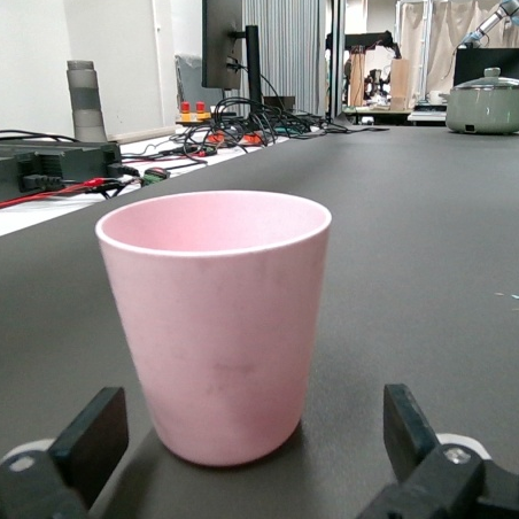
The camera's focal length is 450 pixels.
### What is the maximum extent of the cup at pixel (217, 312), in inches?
4.0 in

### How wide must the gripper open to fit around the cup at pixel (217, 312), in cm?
6.1 cm

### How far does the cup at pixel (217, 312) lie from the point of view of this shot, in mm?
120 mm

